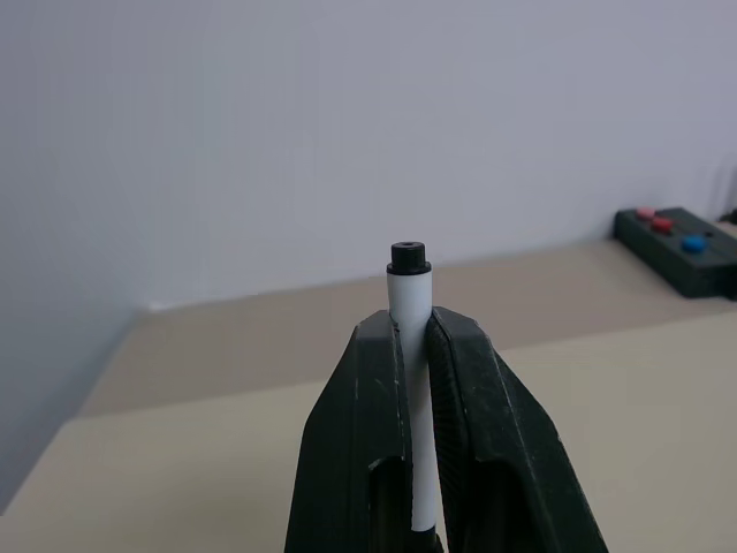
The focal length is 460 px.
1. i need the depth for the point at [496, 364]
7.4 cm
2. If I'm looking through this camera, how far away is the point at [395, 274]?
9.2 cm
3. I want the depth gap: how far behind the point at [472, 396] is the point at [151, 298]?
48.1 cm
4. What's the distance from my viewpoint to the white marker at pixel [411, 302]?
9.2 cm
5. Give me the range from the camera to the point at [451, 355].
7.7 cm
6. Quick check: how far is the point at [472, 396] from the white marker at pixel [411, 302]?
2.9 cm
